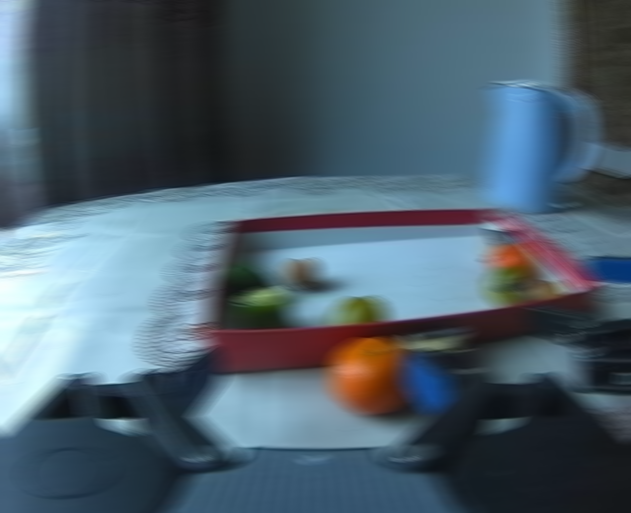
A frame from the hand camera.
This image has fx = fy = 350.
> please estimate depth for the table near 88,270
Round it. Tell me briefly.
About 13 inches.
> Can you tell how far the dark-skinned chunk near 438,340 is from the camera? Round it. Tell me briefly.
The dark-skinned chunk near 438,340 sits about 7 inches away.
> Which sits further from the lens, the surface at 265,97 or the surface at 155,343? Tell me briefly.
That would be the surface at 265,97.
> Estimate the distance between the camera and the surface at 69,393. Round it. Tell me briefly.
It's roughly 3 inches from the lens.
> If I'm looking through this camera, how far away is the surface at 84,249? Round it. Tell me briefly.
It's 15 inches away.
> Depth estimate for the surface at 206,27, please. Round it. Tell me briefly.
It's about 43 inches away.
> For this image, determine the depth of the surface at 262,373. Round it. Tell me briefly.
It's roughly 8 inches from the lens.
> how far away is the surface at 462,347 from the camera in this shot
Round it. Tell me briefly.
Close to 8 inches.
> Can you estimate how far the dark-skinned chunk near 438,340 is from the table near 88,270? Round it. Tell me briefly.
Close to 14 inches.
